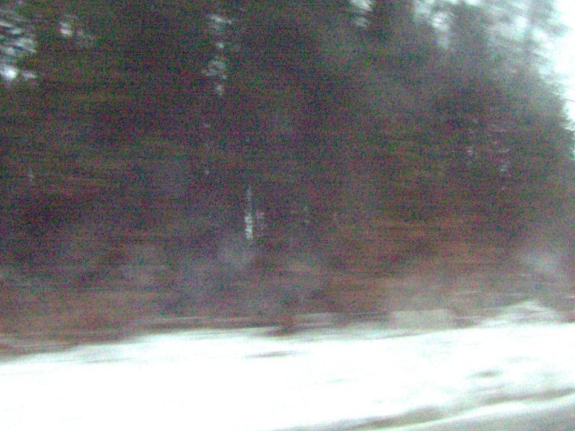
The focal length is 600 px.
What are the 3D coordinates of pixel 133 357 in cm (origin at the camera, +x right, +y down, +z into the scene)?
(-197, 175, 743)

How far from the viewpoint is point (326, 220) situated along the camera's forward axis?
37.4 ft

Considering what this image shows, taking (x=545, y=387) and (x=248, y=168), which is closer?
(x=545, y=387)

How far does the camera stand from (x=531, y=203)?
1648cm

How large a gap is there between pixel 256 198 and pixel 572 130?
402 inches

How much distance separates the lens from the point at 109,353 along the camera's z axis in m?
7.41

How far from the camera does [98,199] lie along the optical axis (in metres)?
10.9

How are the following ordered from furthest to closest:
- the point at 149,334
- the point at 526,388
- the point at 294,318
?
the point at 294,318 > the point at 149,334 > the point at 526,388

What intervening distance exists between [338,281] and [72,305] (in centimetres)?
546

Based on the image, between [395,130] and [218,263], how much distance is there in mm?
6182

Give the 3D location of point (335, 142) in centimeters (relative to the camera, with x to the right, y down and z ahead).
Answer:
(86, -127, 1103)

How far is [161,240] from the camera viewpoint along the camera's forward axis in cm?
1101

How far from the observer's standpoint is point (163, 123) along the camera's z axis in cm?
1216

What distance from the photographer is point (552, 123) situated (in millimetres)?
17598

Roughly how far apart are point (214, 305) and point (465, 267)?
4679 millimetres

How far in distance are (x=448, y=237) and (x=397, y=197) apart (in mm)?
5128

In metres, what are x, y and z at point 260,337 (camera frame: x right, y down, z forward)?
(-0.41, 1.73, 8.71)

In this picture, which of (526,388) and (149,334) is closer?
(526,388)

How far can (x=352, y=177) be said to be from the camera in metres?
11.6

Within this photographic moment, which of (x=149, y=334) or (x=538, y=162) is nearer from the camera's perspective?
(x=149, y=334)

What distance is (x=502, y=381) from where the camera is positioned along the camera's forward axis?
7676 millimetres

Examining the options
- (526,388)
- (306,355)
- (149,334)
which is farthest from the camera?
(149,334)

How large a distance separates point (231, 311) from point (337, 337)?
7.40 ft
